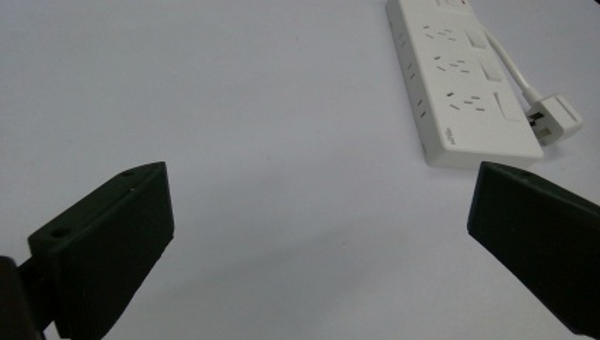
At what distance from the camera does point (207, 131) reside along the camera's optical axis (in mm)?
225

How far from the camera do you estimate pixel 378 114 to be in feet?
0.859

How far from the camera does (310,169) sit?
22.3 centimetres

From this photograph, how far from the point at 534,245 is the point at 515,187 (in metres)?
0.015

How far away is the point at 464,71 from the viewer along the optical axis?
0.892ft

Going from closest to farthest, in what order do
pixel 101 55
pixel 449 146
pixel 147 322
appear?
pixel 147 322 < pixel 449 146 < pixel 101 55

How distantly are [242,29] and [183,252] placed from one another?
214 mm

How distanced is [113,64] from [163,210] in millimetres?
214

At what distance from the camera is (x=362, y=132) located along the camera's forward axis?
24.9cm

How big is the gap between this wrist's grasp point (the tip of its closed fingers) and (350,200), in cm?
10.7

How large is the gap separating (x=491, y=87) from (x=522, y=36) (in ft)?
0.529

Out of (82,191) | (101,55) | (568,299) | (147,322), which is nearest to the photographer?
(568,299)

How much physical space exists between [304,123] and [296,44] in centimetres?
9.6

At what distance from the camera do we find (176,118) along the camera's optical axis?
0.226 metres

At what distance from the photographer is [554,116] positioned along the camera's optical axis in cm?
25.0

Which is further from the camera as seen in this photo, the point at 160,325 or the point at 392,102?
the point at 392,102

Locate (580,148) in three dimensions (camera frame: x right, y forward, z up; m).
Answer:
(0.258, 0.278, 0.020)

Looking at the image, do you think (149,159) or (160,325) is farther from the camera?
(149,159)

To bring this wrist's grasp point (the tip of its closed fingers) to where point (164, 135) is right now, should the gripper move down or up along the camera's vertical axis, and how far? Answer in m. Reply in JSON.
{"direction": "up", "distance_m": 0.031}

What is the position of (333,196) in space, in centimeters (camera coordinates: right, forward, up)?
(2.4, 21.5, -1.9)

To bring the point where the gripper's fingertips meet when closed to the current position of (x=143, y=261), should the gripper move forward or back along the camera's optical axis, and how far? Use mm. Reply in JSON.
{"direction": "back", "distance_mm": 36}

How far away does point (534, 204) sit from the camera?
7.3cm

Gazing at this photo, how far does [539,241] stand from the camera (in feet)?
0.236

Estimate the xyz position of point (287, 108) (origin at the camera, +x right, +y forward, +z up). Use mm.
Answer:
(-9, 249, 50)

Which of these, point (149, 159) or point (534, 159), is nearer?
point (149, 159)

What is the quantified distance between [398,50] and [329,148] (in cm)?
14.8

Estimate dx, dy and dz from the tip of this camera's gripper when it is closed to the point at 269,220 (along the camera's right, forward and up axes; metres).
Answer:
(-0.029, 0.086, -0.026)
